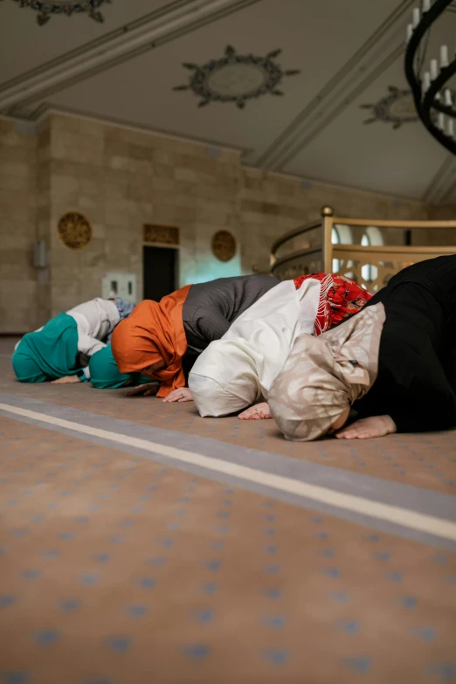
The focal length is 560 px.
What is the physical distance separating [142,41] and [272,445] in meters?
6.32

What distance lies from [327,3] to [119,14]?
7.39ft

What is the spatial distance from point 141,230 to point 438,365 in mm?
7626

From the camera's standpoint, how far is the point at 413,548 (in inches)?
33.3

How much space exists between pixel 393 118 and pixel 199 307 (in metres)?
7.71

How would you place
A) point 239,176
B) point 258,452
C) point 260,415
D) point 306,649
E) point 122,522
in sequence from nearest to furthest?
point 306,649 → point 122,522 → point 258,452 → point 260,415 → point 239,176

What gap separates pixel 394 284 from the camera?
1776 millimetres

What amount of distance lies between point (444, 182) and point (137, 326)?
35.9 ft

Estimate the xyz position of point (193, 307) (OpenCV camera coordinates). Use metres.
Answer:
(-0.14, -0.14, 2.29)

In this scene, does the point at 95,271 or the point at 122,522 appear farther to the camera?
the point at 95,271

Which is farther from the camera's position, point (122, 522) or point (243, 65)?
point (243, 65)

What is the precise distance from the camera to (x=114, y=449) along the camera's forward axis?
1.45 metres

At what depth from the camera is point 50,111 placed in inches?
306

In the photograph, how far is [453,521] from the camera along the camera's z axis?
94cm

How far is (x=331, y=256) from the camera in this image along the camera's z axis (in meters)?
3.32

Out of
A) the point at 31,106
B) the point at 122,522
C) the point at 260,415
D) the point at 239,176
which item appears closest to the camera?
the point at 122,522

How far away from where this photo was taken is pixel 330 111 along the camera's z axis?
836 cm

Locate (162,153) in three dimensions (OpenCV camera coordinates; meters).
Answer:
(-1.03, -2.99, 8.87)

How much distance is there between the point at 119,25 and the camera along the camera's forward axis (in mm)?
6207

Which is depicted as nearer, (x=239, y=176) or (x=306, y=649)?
(x=306, y=649)

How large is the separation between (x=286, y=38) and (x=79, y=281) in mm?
4177

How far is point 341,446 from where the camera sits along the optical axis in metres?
1.45

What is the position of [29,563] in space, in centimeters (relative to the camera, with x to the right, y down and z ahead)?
(-29, 32, 82)
